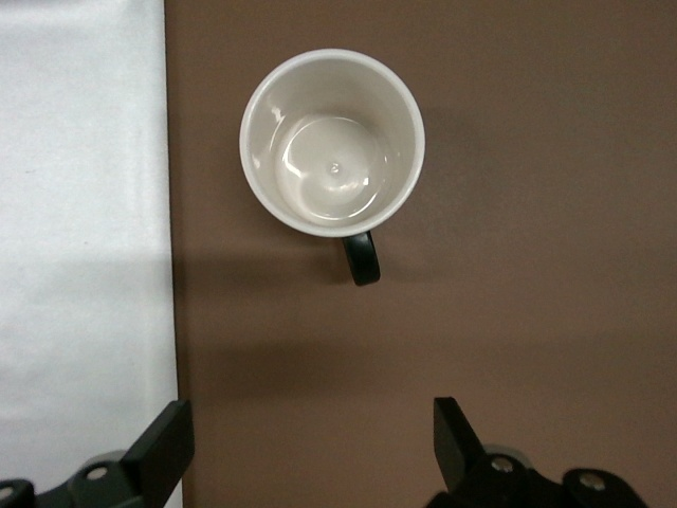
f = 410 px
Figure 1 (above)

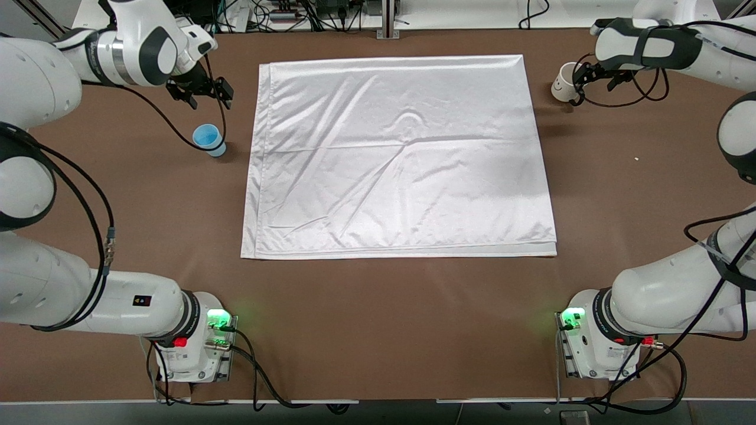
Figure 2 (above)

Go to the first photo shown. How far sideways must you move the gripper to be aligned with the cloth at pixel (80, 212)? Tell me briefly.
Close to 177 mm to the left.
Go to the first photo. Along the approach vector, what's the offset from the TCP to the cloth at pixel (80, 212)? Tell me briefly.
143 mm in the pointing direction.
